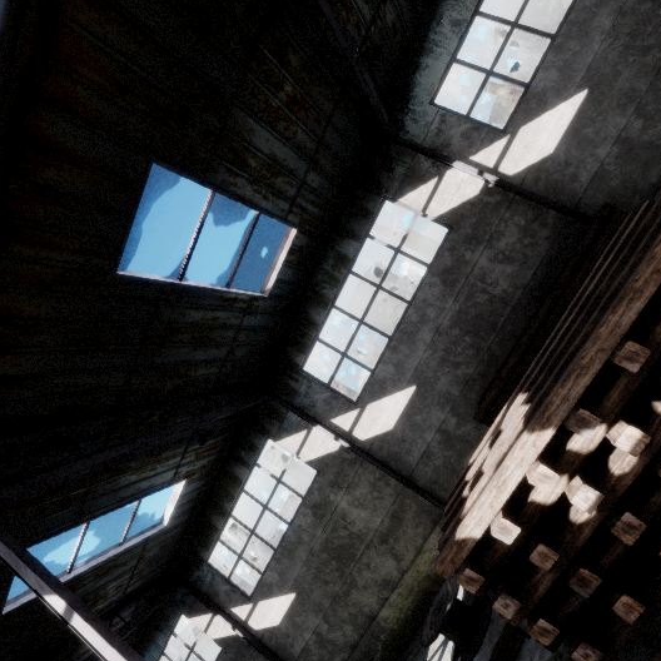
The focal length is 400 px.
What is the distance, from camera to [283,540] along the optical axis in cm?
1263

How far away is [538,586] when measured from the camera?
4.43 m

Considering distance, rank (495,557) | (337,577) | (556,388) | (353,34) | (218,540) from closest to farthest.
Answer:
(556,388)
(495,557)
(353,34)
(337,577)
(218,540)

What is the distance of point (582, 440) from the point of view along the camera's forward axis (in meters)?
4.28

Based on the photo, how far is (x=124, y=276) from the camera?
22.7 ft

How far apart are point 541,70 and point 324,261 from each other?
6.86 m

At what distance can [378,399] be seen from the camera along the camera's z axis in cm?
1136

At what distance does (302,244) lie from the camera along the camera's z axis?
10917mm

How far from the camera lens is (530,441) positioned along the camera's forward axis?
4.39 metres

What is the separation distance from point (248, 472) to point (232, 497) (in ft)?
3.67

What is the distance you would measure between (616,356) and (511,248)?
673 centimetres

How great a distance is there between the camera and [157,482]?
1079cm

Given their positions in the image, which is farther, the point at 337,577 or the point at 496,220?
the point at 337,577

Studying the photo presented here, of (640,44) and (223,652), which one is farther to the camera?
(223,652)

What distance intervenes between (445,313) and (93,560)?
37.2 feet

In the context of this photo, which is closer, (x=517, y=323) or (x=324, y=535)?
(x=517, y=323)

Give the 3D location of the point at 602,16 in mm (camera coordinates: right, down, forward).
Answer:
(6083, -6950, 9252)

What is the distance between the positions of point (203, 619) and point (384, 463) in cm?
934

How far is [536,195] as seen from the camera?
9.58 meters

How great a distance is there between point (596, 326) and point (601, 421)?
1031 mm

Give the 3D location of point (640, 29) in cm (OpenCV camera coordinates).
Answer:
(677, -653, 901)

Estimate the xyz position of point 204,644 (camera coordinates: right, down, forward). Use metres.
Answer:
(-11.94, 29.92, 36.58)

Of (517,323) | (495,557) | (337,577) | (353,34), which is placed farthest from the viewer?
(337,577)
